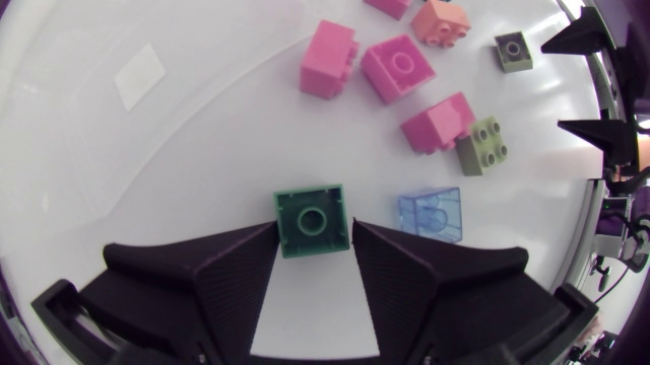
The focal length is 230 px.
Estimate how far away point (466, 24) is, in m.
0.110
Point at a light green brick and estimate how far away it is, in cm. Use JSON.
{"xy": [481, 150], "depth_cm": 11.6}
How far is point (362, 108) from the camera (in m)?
0.131
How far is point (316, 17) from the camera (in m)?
0.133
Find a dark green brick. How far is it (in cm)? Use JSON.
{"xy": [310, 208], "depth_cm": 9.9}
